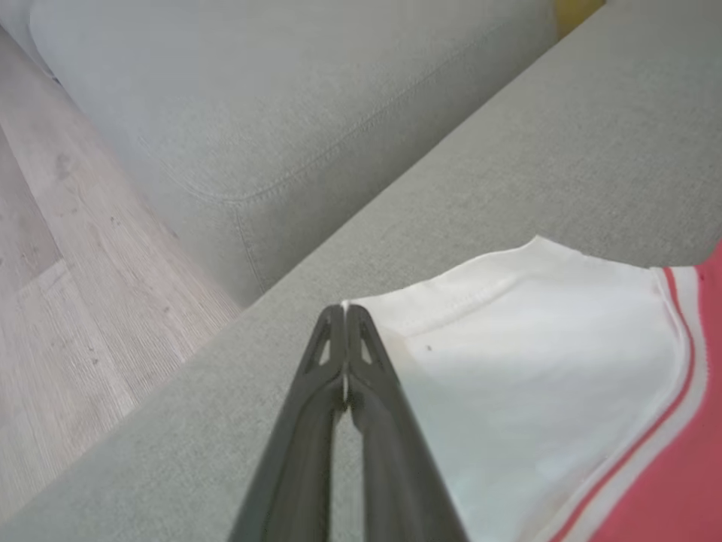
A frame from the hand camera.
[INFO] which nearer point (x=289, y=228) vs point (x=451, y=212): Point (x=451, y=212)
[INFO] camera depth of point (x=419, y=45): 42 cm
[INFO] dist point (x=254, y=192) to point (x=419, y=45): 25 cm
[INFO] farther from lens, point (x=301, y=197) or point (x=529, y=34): Point (x=529, y=34)
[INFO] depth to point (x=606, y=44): 33 cm
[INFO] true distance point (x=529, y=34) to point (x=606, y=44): 17 cm
